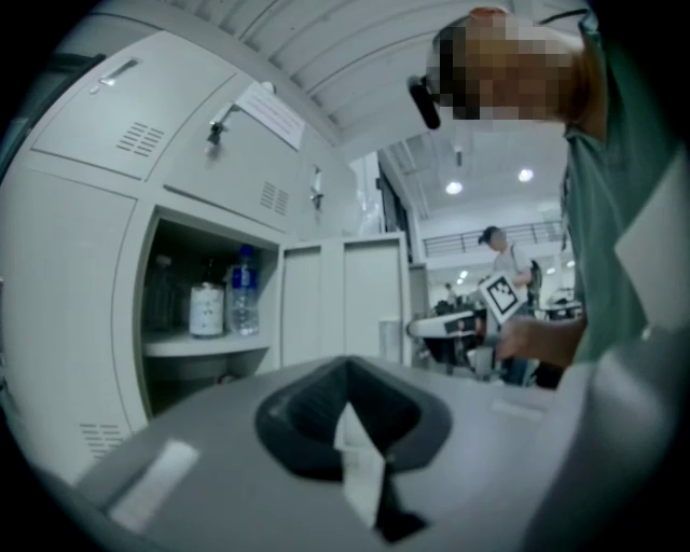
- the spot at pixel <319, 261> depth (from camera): 1.1 feet
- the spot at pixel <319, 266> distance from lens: 1.0 feet
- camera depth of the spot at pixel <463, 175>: 12.7 feet
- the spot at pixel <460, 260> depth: 16.6 feet
